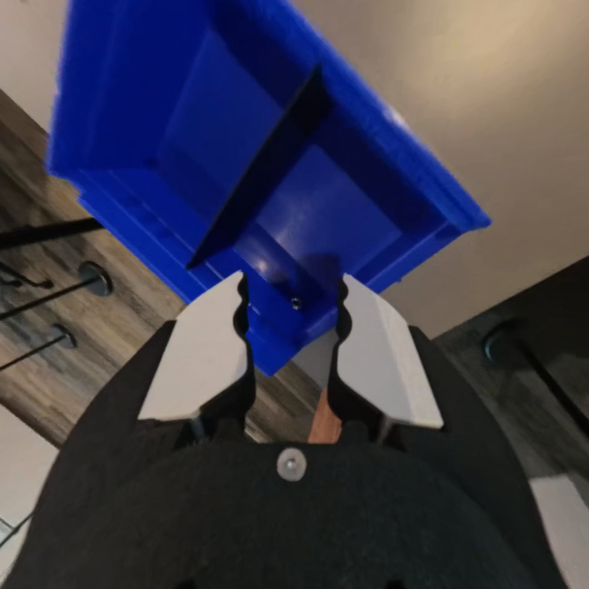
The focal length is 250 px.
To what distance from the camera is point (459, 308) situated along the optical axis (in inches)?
10.33

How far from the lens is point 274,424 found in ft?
6.045

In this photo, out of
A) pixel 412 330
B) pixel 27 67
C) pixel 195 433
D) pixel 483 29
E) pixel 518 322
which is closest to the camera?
pixel 195 433

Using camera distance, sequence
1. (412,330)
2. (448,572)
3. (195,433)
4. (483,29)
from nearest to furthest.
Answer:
(448,572) < (195,433) < (412,330) < (483,29)

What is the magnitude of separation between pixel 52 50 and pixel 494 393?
161.9cm

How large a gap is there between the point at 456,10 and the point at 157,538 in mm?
310

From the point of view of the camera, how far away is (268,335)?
0.272 meters

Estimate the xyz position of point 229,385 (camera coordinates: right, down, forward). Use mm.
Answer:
(-18, 25, 68)

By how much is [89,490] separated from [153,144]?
331mm

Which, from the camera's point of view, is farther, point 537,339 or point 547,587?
point 537,339

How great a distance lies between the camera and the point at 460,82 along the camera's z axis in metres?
0.191

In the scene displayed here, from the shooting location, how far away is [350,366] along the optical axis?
75 millimetres

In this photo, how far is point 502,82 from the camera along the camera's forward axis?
18.4 centimetres

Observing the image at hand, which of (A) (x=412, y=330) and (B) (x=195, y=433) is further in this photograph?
(A) (x=412, y=330)

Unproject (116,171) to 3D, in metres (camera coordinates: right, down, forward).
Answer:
(-0.190, -0.131, 0.264)

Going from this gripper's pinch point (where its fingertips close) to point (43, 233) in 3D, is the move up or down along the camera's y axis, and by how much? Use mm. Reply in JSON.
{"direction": "up", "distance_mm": 186}

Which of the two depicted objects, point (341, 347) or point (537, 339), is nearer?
point (341, 347)

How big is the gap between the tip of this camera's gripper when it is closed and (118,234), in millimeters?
187

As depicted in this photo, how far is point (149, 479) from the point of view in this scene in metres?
0.047

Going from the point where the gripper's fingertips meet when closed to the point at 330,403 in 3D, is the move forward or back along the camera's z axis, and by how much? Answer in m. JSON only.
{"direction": "back", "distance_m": 0.065}

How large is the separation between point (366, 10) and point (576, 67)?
0.154 m

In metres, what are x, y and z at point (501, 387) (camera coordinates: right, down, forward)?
(0.919, 0.414, 1.100)

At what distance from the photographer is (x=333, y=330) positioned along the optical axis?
322 millimetres

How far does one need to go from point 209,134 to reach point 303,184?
4.52 inches

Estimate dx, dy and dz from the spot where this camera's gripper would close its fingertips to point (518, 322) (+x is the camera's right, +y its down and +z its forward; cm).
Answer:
(84.7, 11.6, 79.0)

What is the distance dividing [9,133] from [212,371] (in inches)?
84.10

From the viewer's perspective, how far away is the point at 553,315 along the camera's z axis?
34.45 inches
